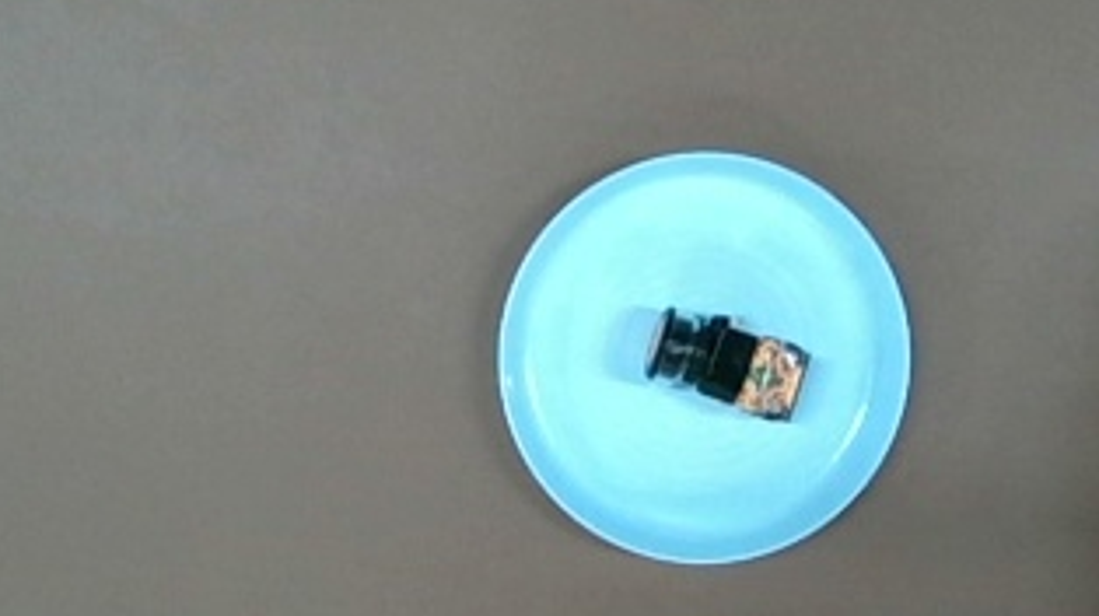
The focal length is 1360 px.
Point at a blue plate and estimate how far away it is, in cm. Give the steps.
Position in the image: (677, 477)
Opposite edges: (502, 358), (908, 358)
Apparent size = 908 - 502 = 406 px
Physical size ≈ 18.5 cm
Depth = focal length · physical size / apparent size = 1360 · 18.5 / 406 = 62.0 cm
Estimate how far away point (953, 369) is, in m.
0.636
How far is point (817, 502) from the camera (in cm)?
62.4
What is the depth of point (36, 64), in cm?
60.9
